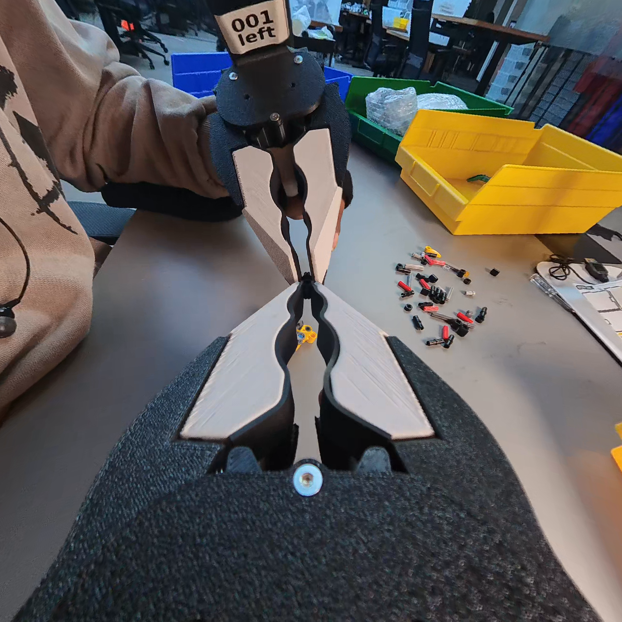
In camera coordinates, point (440, 58) has a depth of 281.9 cm.
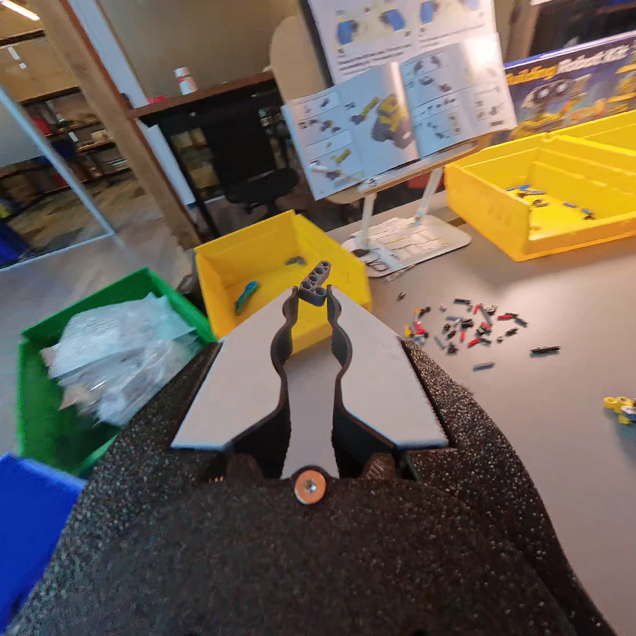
In camera coordinates, point (380, 385) has a depth of 7.9 cm.
